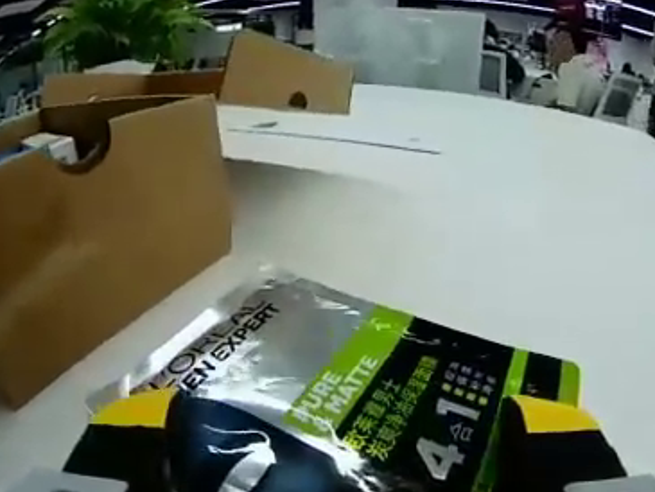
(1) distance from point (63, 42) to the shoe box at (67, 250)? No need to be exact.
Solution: Roughly 31 inches.
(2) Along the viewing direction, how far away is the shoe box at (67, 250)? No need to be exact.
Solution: The depth is 5 inches.
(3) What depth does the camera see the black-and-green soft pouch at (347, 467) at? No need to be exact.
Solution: I'd say 4 inches.
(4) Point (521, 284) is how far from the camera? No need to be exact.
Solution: 7 inches or so.
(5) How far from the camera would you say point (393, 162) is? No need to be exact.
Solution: Close to 14 inches.
